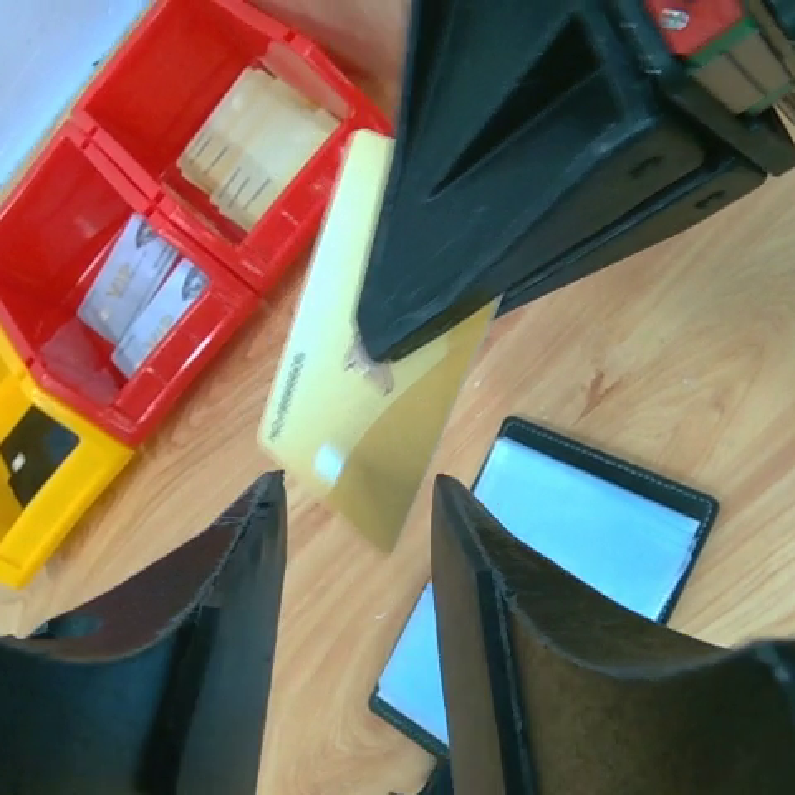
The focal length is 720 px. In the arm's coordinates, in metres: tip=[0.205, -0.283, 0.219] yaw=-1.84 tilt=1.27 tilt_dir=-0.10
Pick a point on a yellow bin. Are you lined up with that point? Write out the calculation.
Yellow bin: pixel (2, 462)
Where the gripper would land, going straight down: (394, 504)
Offset right in the picture ≈ -0.393 m
Offset up in the picture ≈ 0.093 m
Picture right, in the arm's axes = (cos(yaw), sin(yaw)) = (cos(-1.84), sin(-1.84)) = (-0.266, -0.964)
Picture up, in the arm's axes = (-sin(yaw), cos(yaw)) = (0.964, -0.266)
Move = offset right × picture right + offset up × picture up = -0.393 × (-0.266, -0.964) + 0.093 × (0.964, -0.266) = (0.194, 0.354) m
Goal = tip + move = (0.205, -0.283) + (0.194, 0.354) = (0.399, 0.071) m
Length of the move = √(0.194² + 0.354²) = 0.404 m
Lined up (within 0.02 m)? 0.404 ≥ 0.02, so no
